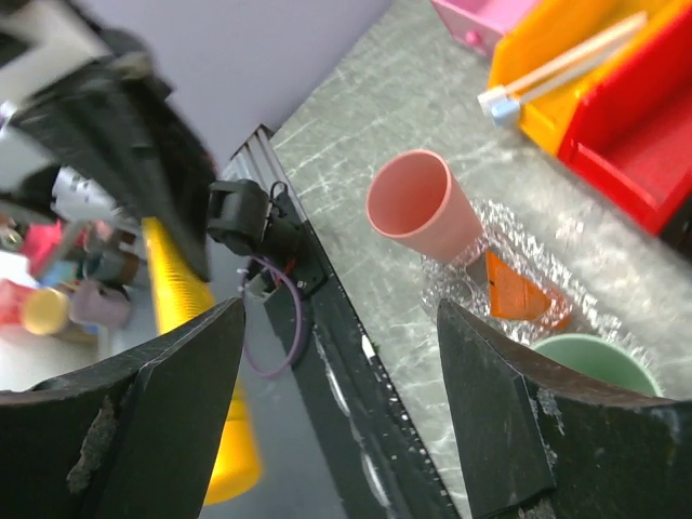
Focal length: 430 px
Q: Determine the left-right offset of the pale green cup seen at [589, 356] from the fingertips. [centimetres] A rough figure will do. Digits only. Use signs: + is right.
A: 16
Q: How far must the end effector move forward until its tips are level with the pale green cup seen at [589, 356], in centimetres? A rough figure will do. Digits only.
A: 5
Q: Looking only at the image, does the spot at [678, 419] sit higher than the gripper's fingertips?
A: no
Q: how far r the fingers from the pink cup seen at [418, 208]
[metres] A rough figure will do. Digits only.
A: 0.32
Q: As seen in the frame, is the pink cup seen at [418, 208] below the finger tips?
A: no
